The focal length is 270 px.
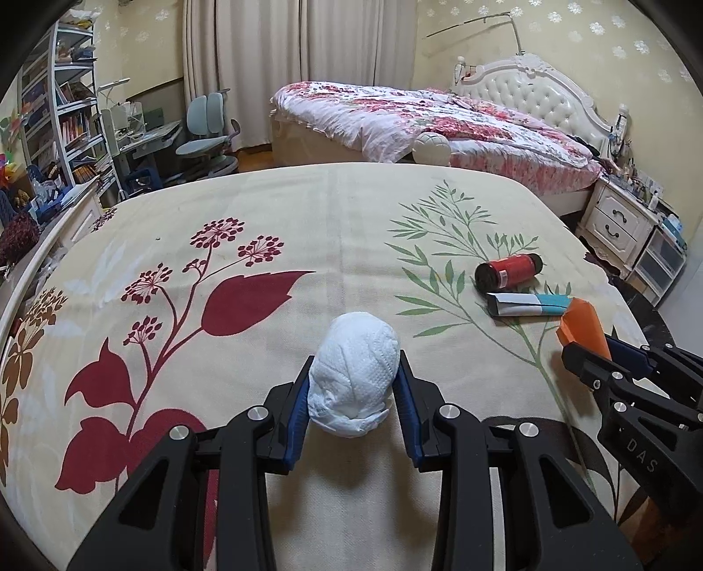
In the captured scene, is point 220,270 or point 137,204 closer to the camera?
point 220,270

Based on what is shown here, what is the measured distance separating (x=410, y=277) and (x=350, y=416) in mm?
126

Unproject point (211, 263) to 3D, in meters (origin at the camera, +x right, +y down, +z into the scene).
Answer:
(-0.119, -0.027, 0.204)

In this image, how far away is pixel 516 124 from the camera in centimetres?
127.6

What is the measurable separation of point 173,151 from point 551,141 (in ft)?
9.821

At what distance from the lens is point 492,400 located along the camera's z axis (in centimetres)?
12.8

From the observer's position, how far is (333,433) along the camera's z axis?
0.090m

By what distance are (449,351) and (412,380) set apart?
69mm

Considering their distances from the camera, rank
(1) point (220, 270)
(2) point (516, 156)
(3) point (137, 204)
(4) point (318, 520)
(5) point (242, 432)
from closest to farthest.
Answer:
(5) point (242, 432) < (4) point (318, 520) < (1) point (220, 270) < (3) point (137, 204) < (2) point (516, 156)

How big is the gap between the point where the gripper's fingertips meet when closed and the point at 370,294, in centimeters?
6.4

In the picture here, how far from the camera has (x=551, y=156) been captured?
2.717 feet

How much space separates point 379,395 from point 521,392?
0.328 feet

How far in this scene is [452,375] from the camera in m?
0.140

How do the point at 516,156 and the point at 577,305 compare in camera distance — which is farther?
the point at 516,156

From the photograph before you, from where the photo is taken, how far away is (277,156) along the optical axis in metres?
1.968

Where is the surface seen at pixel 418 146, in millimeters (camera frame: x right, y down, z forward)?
(151, -344, 544)

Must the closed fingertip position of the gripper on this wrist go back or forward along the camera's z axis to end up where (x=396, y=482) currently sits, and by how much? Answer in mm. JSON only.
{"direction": "back", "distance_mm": 30}

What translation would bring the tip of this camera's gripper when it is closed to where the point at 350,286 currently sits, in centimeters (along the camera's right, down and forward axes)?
(-0.2, -4.1, 5.6)

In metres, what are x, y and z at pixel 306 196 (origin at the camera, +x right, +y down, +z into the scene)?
(-0.053, -0.111, 0.284)

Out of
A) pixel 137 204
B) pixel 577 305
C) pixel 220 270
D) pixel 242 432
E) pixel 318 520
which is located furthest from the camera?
pixel 137 204

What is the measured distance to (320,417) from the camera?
9.1 cm

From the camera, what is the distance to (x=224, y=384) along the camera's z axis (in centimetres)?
13.3

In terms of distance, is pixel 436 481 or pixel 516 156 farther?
pixel 516 156

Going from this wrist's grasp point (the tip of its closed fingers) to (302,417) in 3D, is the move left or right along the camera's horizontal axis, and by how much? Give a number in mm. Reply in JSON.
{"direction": "left", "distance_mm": 17}

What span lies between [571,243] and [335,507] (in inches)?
14.53

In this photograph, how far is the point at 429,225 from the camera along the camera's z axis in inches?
9.66

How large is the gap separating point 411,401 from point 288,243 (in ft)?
0.579
